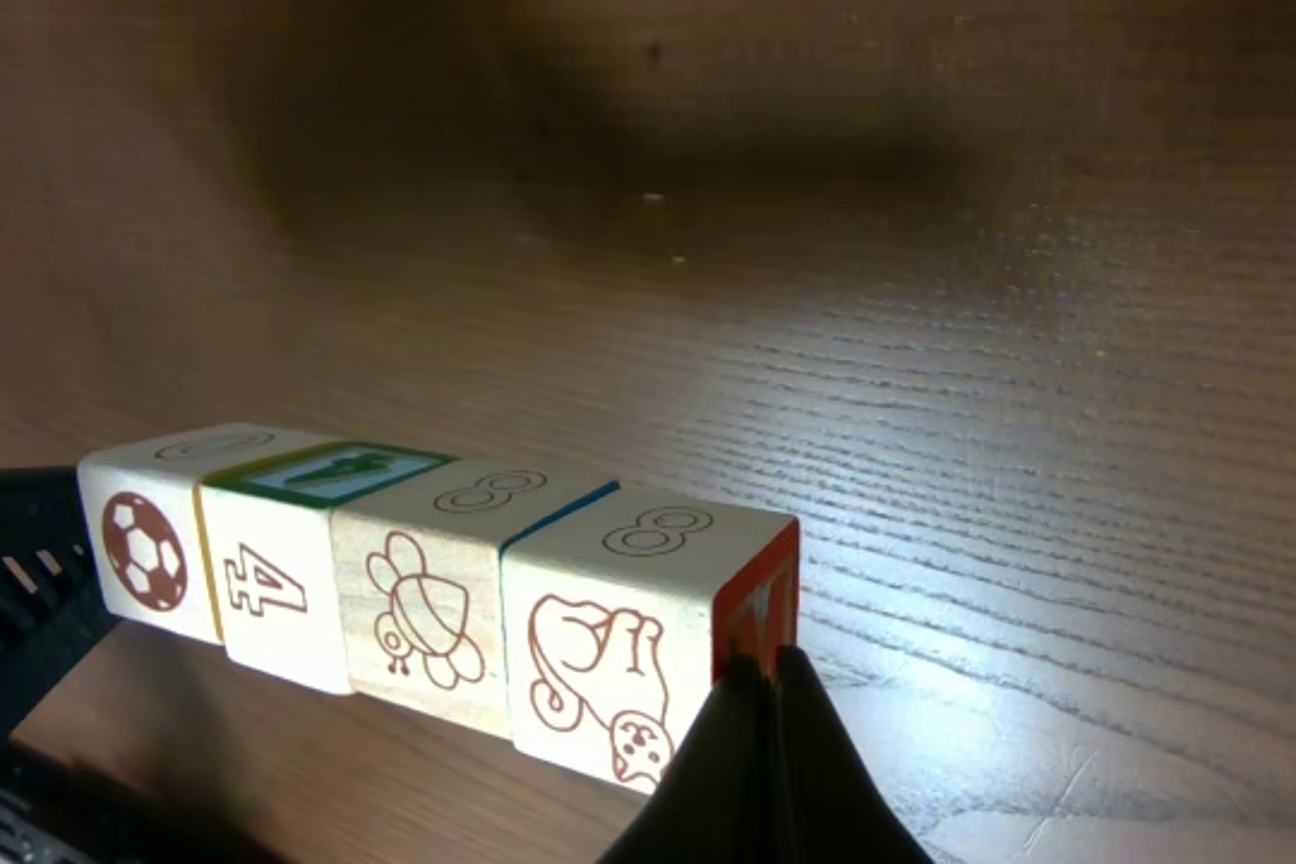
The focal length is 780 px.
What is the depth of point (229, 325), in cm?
27.5
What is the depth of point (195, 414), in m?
0.29
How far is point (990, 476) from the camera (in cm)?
18.9
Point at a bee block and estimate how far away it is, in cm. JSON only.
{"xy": [421, 536], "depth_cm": 10.5}
